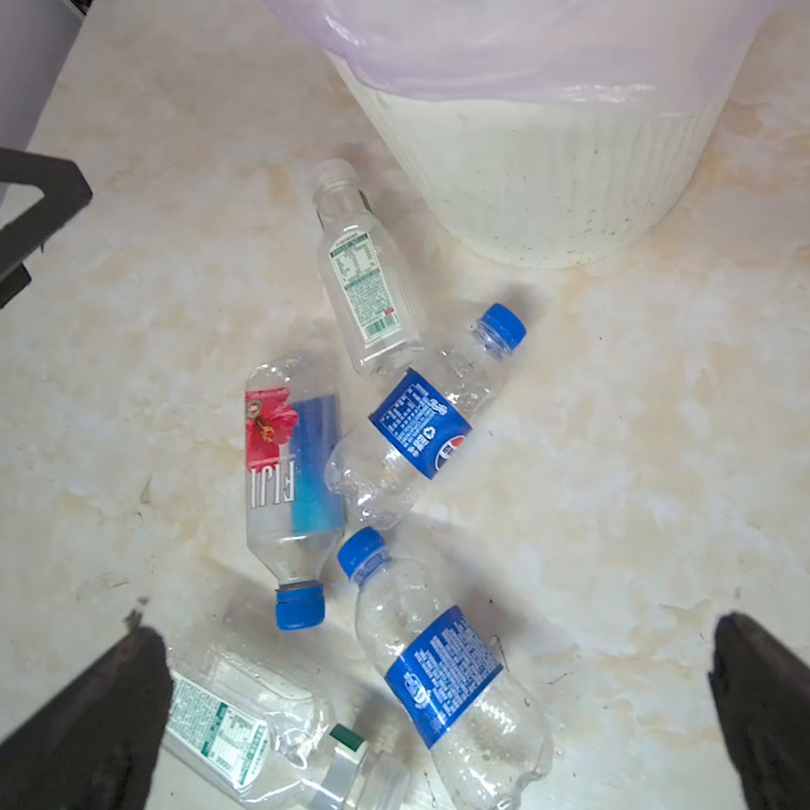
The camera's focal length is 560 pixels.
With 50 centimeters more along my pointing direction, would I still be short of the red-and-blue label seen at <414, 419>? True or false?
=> False
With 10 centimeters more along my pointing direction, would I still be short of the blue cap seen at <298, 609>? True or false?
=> True
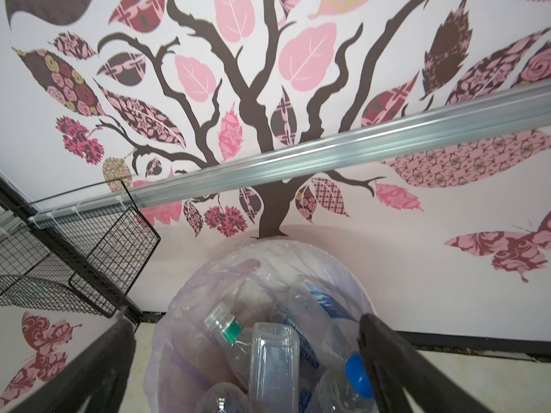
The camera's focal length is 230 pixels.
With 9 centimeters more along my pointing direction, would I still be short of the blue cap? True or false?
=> False
